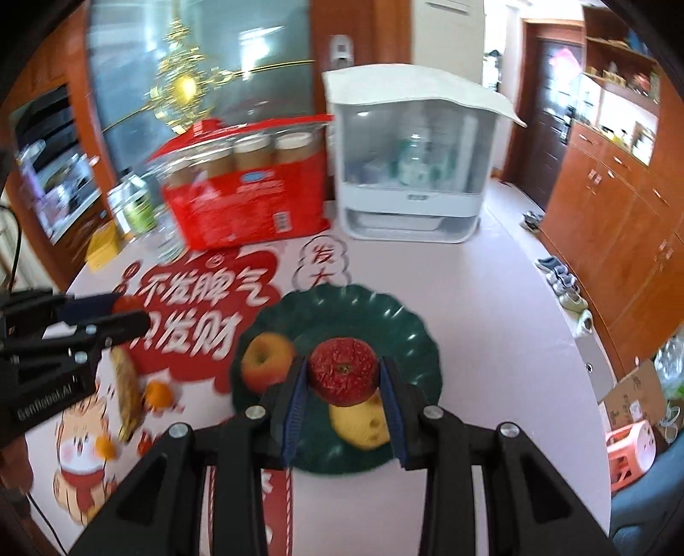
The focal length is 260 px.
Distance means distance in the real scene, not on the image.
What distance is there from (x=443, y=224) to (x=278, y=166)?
30.1cm

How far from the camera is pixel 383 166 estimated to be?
36.1 centimetres

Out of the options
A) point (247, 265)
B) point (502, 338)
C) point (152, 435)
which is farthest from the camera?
point (247, 265)

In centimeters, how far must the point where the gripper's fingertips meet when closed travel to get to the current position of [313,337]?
19.8

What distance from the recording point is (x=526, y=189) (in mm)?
2146

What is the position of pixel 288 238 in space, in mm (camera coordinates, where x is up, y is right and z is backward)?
(103, -102, -474)

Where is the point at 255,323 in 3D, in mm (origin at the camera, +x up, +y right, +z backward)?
(-38, -111, -319)

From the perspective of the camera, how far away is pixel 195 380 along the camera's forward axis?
29.0cm

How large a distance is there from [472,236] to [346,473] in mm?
465

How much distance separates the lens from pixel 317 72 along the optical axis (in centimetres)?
37.3

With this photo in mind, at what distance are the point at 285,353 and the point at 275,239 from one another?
0.912 ft

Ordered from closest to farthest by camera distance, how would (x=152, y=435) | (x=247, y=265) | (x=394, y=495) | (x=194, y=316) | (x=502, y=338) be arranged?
(x=394, y=495) → (x=152, y=435) → (x=502, y=338) → (x=194, y=316) → (x=247, y=265)

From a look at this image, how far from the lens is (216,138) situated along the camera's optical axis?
326 millimetres

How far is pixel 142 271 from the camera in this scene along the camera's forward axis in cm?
44.2

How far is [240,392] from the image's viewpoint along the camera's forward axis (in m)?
0.26

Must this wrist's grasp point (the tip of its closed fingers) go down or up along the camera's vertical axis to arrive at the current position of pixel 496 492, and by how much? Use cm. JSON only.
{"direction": "down", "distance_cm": 2.2}

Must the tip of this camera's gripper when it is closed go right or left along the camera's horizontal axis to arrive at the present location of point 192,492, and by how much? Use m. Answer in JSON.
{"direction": "left", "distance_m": 0.044}

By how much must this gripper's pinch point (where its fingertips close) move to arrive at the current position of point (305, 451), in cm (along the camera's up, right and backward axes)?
(-11.9, -3.8, -9.5)

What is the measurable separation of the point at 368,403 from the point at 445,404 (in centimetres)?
11.2

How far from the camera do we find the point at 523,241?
1610 millimetres

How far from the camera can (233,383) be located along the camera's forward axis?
0.26m

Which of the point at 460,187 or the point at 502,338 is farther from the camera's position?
the point at 460,187

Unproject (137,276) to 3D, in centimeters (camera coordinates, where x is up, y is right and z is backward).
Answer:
(3.8, -43.9, -43.1)

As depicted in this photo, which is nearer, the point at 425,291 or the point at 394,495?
the point at 394,495

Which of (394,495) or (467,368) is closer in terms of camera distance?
(394,495)

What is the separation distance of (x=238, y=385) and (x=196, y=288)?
0.23 meters

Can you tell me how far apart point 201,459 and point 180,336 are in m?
0.34
